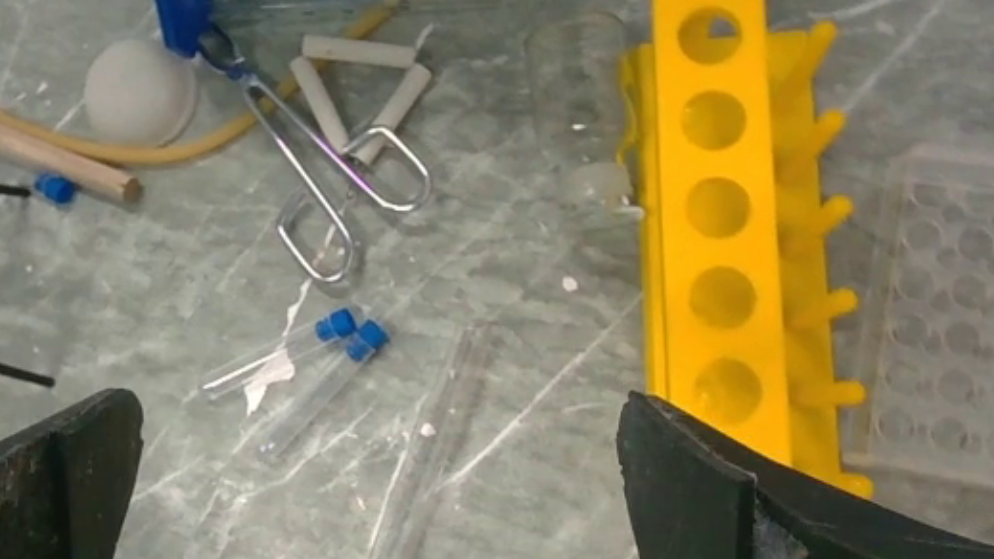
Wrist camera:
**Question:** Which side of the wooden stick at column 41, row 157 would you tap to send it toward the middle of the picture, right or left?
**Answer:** left

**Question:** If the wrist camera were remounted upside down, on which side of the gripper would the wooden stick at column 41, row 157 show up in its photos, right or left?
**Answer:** right

